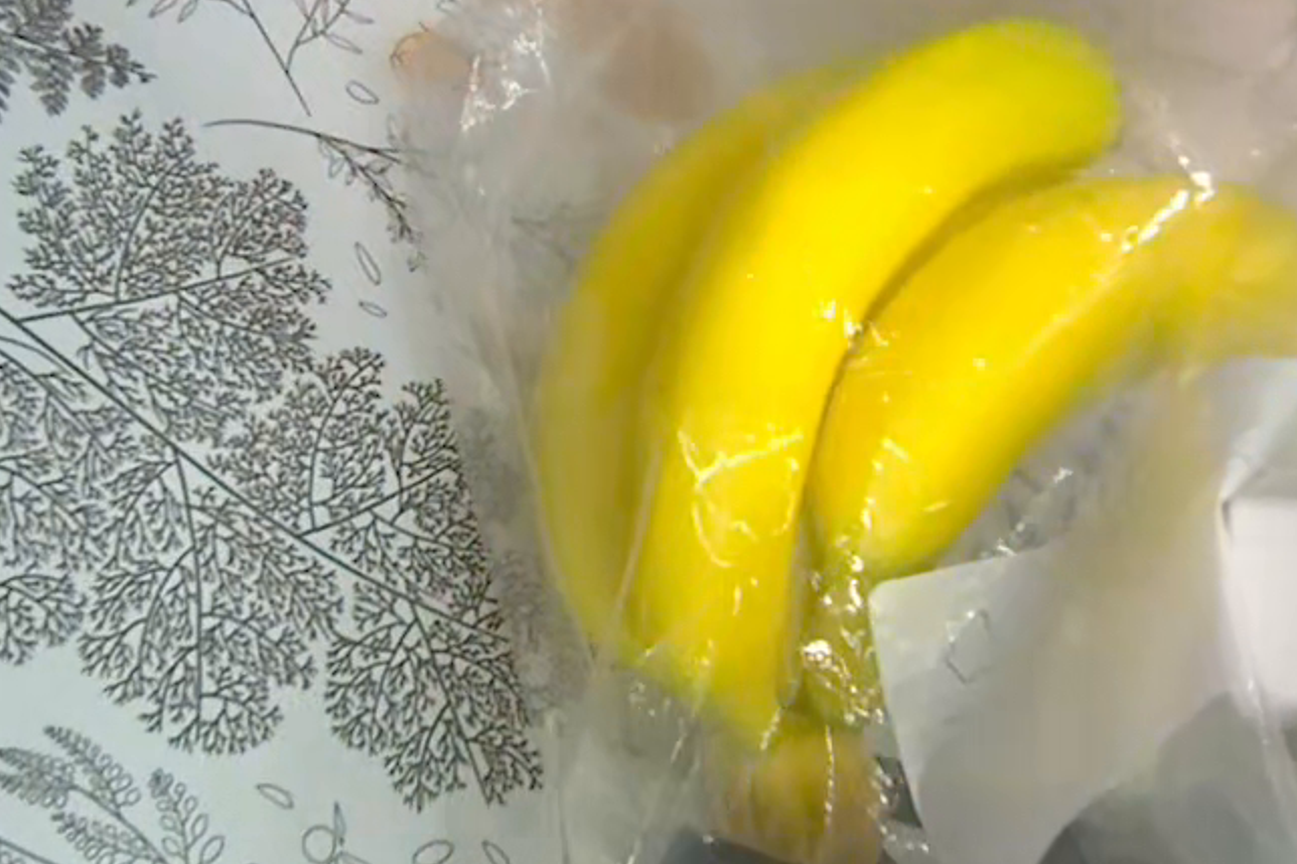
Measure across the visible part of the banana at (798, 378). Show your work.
True size ≈ 12.6 cm
Opposite edges: (639, 659), (1001, 21)
Apparent size = sqrt((1001 - 639)^2 + (659 - 21)^2) = 734 px
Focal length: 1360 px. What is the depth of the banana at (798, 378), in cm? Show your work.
Depth = focal length * true size / apparent size = 1360 * 12.6 / 734 = 23.3 cm
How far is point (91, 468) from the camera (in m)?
0.240
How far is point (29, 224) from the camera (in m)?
0.252
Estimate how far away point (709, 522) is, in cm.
22.0
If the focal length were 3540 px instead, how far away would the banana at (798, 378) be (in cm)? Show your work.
Depth = focal length * true size / apparent size = 3540 * 12.6 / 734 = 60.8 cm
